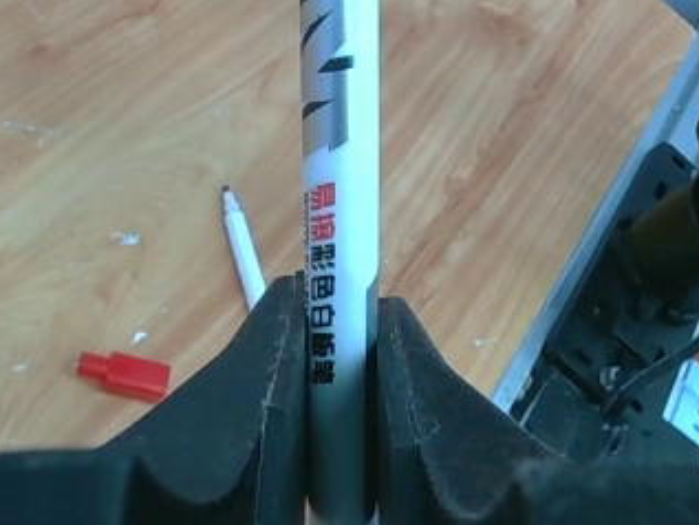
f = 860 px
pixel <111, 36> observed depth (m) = 0.40
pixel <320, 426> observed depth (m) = 0.12
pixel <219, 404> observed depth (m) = 0.09
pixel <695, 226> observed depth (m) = 0.43
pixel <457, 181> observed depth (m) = 0.46
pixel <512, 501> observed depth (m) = 0.04
